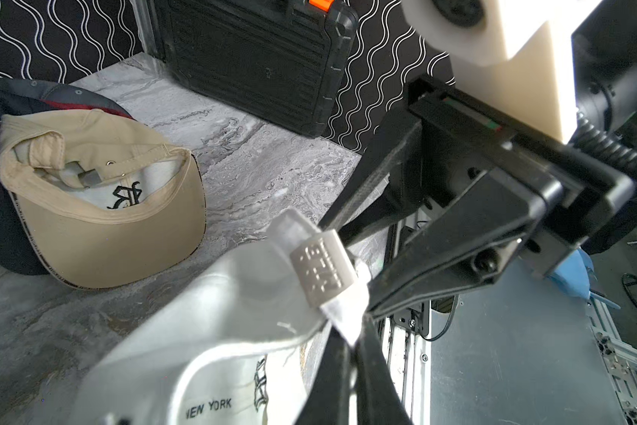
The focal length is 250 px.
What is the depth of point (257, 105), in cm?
59.1
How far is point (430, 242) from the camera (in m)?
0.100
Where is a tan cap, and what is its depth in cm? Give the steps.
Pixel: (102, 246)
Edge pixels: (95, 110), (109, 287)
Span in pixels = √((109 - 95)² + (287 - 110)²) = 178 px
Actual span ≈ 23.0 cm
Distance = focal length × actual span / span in pixels = 250 × 23.0 / 178 = 32.3 cm
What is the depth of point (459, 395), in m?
0.409
